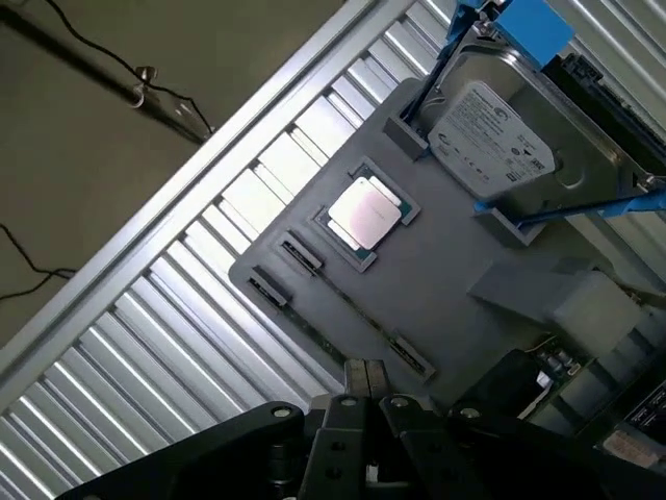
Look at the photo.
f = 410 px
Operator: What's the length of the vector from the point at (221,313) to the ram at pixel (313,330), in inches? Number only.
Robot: 2.9
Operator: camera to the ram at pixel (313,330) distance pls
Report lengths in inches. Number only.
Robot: 12.2
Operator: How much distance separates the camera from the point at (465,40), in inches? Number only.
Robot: 6.9
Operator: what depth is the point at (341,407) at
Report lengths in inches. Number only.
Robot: 4.2
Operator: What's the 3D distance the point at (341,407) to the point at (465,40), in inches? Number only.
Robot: 6.2
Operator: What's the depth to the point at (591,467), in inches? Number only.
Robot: 3.1
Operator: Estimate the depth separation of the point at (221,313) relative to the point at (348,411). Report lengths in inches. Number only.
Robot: 8.4
